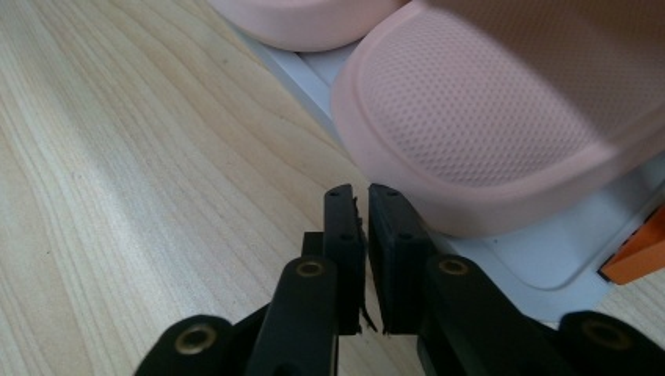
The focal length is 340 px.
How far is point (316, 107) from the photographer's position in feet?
0.468

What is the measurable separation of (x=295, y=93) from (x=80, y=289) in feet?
0.373

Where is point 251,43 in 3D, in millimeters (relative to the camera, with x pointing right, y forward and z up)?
(-38, 161, 69)

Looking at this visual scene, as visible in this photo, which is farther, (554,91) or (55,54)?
(55,54)

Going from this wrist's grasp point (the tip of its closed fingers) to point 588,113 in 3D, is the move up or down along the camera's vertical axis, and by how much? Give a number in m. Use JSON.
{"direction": "up", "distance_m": 0.027}

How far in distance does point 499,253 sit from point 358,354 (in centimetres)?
5.9

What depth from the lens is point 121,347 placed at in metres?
0.120

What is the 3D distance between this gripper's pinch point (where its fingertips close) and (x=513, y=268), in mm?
57

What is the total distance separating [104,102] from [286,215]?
0.100 metres

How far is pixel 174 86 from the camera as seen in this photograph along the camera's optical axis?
155mm

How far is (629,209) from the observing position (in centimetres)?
10.7

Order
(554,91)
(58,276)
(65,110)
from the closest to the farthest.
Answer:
(554,91), (58,276), (65,110)

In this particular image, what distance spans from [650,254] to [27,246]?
21.5 centimetres

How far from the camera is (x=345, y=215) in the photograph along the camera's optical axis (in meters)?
0.085

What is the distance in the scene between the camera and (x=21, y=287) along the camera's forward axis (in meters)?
0.127

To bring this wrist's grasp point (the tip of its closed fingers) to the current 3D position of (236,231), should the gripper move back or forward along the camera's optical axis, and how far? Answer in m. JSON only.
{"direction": "forward", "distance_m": 0.021}

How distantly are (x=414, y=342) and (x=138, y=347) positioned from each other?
0.321 ft

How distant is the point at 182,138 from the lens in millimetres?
147

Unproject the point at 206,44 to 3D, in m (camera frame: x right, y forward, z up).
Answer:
(-0.060, 0.163, 0.069)

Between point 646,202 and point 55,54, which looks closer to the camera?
point 646,202

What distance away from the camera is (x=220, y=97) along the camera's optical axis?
0.153 metres

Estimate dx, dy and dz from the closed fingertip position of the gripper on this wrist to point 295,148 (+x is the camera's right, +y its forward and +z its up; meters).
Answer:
(-0.024, 0.032, 0.023)

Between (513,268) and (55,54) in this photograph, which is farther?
(55,54)

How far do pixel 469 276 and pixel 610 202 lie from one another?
8.5 centimetres

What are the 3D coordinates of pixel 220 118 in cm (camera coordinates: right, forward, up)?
(-4.9, 15.0, 3.1)

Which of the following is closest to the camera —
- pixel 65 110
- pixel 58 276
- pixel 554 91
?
pixel 554 91

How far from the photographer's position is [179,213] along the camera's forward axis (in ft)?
0.445
